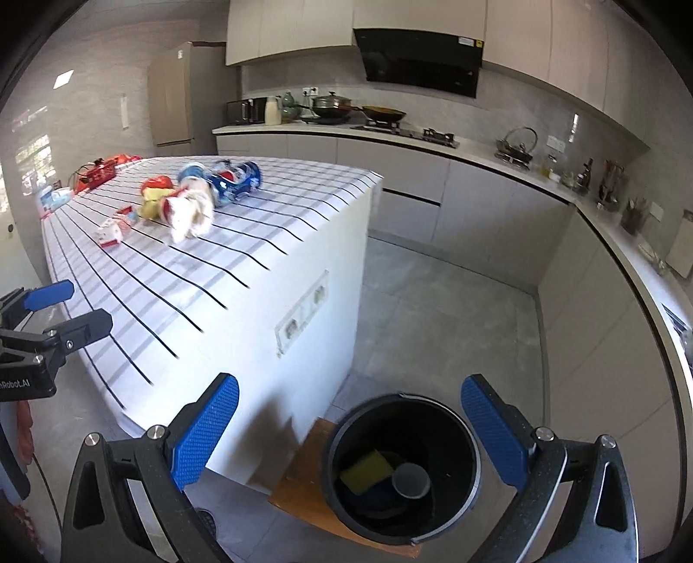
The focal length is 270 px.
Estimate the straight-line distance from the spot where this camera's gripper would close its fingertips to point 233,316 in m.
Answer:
0.20

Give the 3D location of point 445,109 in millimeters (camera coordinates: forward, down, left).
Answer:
(1500, -1391, -715)

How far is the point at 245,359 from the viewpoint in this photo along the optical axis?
0.35m

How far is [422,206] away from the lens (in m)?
1.61

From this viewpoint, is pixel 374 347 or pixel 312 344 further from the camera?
pixel 374 347

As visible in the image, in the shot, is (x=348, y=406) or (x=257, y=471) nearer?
(x=257, y=471)

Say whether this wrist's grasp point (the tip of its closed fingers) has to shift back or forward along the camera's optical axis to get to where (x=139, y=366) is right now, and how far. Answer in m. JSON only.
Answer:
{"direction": "forward", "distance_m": 0.054}

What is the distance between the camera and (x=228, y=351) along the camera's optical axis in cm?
30.1

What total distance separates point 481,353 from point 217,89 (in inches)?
116.68

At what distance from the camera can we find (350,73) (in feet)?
5.13

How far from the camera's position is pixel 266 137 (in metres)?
1.71

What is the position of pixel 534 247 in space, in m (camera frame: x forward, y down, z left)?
(1.387, -0.327, -1.195)

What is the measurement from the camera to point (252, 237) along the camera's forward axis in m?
0.34

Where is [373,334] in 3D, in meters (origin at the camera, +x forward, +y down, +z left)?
(1.306, 0.179, -0.122)

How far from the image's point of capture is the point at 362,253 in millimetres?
740

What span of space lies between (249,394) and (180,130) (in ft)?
8.20

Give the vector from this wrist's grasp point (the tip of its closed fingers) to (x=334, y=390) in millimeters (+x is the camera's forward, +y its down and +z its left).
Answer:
(869, 323, 57)

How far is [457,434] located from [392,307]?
111.2cm

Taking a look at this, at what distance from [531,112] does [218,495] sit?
2753mm

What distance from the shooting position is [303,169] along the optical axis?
576mm

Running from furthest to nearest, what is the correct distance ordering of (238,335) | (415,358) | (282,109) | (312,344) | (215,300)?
(282,109) → (415,358) → (312,344) → (238,335) → (215,300)

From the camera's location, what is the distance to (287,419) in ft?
2.02

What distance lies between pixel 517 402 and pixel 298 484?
1091mm

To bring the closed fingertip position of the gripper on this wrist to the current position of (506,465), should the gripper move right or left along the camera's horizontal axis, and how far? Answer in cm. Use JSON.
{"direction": "right", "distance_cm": 5.1}

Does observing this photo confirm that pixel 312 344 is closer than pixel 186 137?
Yes

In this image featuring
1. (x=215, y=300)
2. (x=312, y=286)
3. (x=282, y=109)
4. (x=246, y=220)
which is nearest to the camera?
(x=215, y=300)

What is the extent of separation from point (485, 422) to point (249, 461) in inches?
22.43
